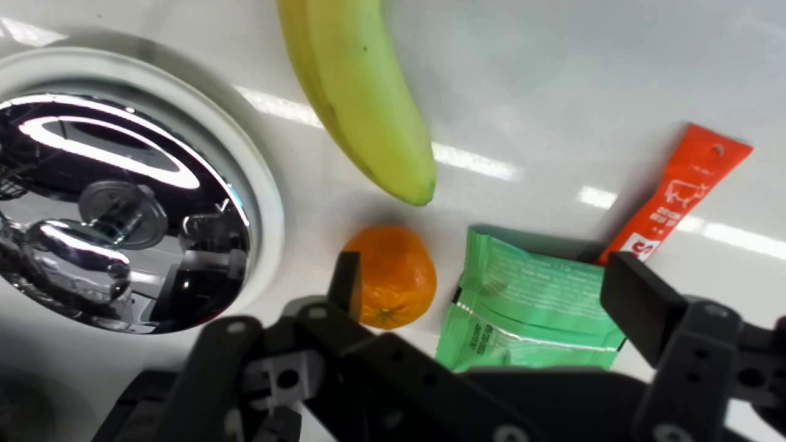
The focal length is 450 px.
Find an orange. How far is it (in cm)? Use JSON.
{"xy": [399, 279], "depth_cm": 20.2}
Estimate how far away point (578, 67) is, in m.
0.189
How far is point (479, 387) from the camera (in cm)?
8.5
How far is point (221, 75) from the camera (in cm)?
18.5
